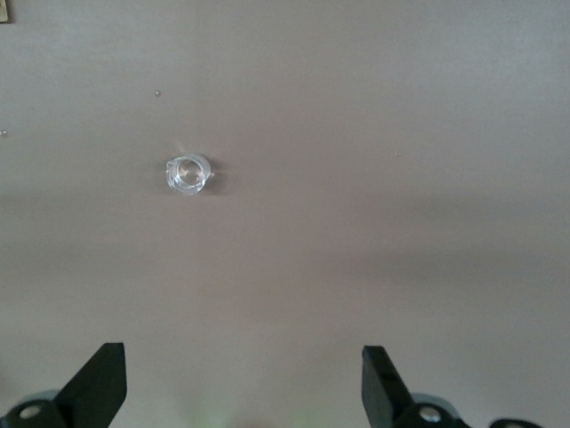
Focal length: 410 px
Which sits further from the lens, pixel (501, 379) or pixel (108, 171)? pixel (501, 379)
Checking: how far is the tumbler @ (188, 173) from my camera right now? approximately 55.2 centimeters
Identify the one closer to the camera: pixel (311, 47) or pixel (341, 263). pixel (311, 47)
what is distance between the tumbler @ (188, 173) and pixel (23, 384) approximately 45.8 centimeters
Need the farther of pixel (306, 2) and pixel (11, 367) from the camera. pixel (11, 367)
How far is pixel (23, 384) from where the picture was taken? approximately 65.3 centimeters
